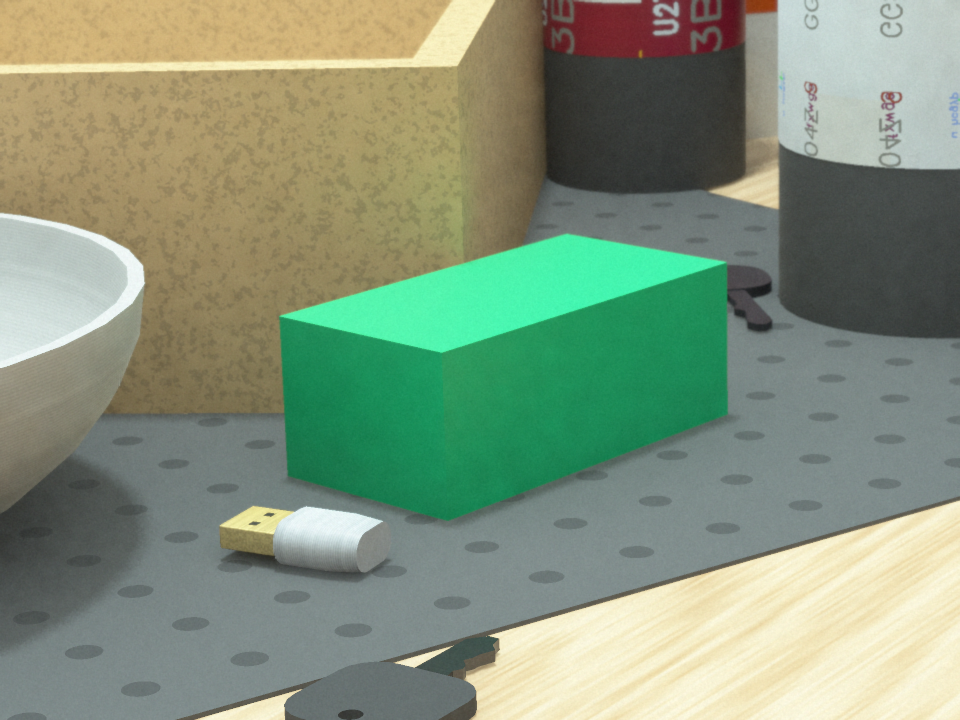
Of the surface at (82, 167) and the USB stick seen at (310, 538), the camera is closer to the USB stick seen at (310, 538).
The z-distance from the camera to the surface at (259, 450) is 56 cm.
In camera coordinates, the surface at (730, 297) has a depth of 66 cm.
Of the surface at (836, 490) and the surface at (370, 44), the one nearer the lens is the surface at (836, 490).
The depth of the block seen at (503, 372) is 52 cm.
